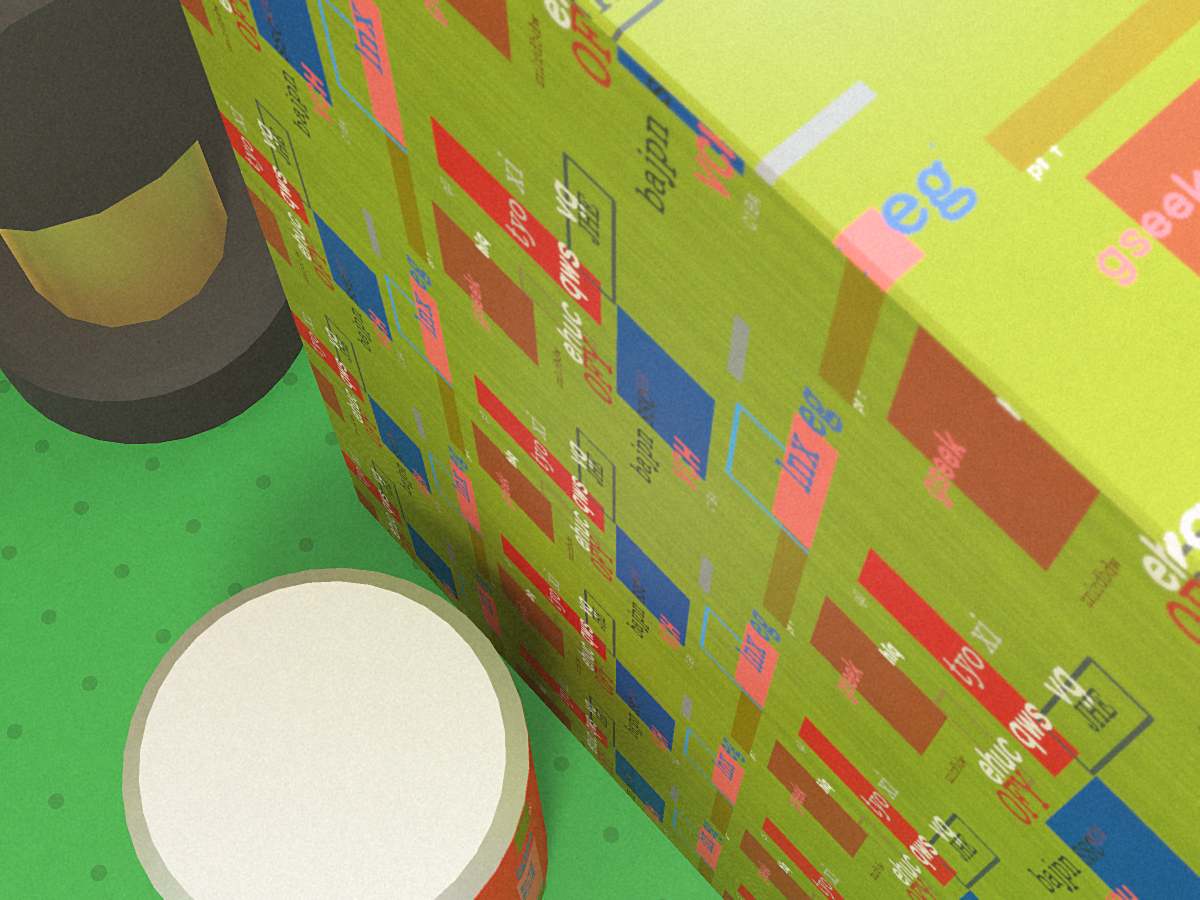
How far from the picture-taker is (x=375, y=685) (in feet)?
1.111

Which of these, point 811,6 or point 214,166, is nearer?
point 811,6

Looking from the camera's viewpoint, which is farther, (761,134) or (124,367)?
(124,367)

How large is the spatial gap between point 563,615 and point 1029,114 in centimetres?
21.1

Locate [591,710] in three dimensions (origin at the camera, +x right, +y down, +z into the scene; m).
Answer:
(-0.002, 0.056, 0.402)

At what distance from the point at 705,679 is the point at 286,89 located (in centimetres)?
11.3

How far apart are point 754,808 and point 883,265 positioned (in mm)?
198

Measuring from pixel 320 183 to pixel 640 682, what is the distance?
0.372 feet

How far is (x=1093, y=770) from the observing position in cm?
18.8

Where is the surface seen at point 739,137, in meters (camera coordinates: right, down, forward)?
(0.012, -0.027, 0.158)

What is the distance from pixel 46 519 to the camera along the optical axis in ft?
1.538

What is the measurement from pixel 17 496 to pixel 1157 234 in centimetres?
37.3

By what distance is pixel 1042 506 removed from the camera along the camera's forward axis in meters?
0.157

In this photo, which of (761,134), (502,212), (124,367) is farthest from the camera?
(124,367)

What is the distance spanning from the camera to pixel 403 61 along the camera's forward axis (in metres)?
0.212

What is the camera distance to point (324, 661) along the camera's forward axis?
340 millimetres

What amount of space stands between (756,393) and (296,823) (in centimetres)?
16.9

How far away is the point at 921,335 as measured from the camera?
15.3 centimetres

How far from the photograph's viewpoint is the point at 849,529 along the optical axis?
0.649 ft

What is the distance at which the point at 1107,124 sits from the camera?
0.158m

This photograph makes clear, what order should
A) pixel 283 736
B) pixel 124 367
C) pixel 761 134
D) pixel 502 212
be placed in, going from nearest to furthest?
pixel 761 134 → pixel 502 212 → pixel 283 736 → pixel 124 367

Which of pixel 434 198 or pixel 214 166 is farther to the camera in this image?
pixel 214 166

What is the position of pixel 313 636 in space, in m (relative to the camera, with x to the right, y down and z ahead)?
(-0.053, 0.034, 0.342)
